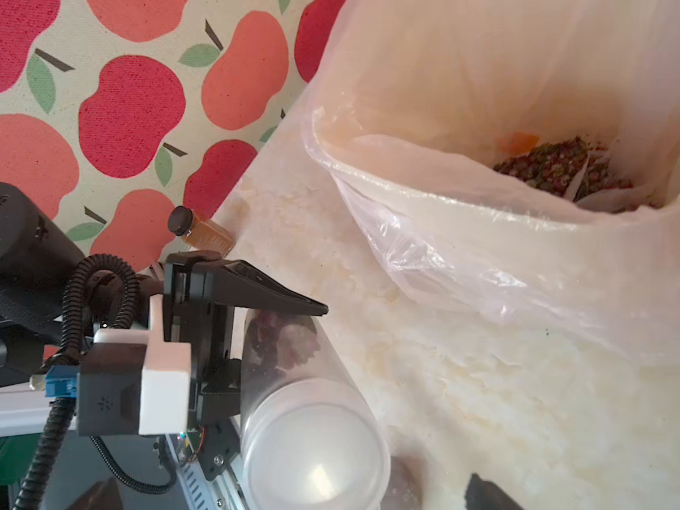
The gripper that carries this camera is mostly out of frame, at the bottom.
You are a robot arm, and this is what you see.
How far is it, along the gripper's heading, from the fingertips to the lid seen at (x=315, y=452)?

33 millimetres

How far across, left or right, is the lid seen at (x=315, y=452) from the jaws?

right 8 millimetres

